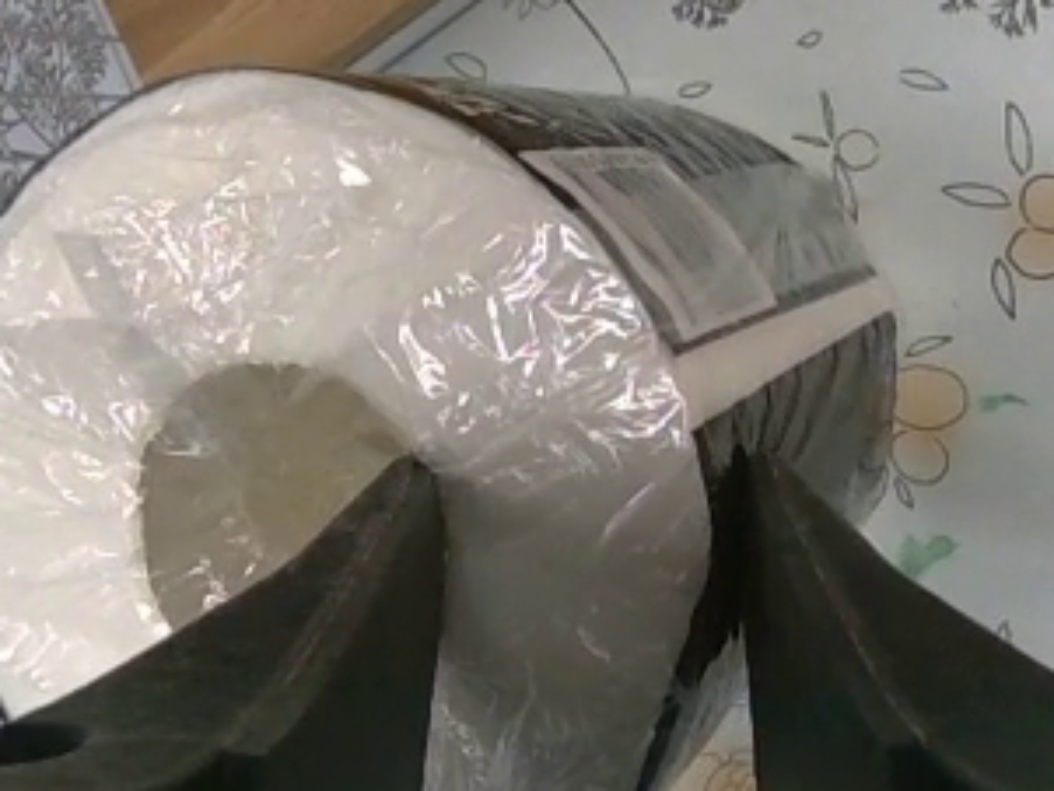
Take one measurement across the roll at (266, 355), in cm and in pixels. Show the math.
True size ~ 9.3 cm
Edges: (15, 201), (725, 636)
Size in the image = sqrt((725 - 15)**2 + (636 - 201)**2) = 833 px
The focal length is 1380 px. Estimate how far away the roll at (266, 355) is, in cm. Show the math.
Distance from the camera = focal length * true size / size in the image = 1380 * 9.3 / 833 = 15.4 cm
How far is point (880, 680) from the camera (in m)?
0.085
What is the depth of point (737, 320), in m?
0.149
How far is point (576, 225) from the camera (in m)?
0.133
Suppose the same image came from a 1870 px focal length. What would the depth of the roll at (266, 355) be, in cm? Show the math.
Distance from the camera = focal length * true size / size in the image = 1870 * 9.3 / 833 = 20.9 cm
